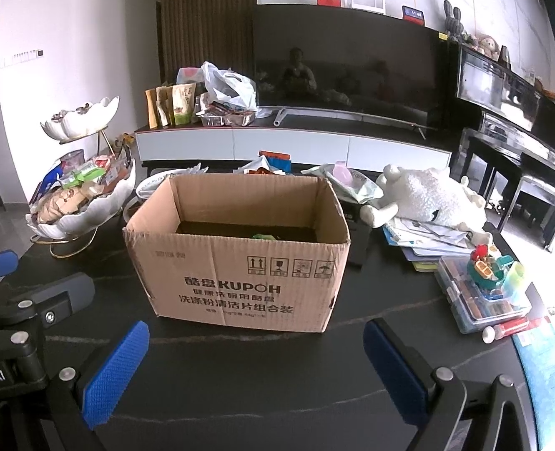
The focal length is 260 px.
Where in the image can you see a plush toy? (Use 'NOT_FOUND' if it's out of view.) (x=426, y=198)
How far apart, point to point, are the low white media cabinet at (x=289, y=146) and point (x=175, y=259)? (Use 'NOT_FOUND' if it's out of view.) 123.1 centimeters or so.
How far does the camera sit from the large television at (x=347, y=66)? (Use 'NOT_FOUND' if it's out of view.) 131.2 centimeters from the camera.
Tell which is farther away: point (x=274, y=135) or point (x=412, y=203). Point (x=274, y=135) is the more distant one.
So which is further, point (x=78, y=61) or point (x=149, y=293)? Point (x=78, y=61) is further.
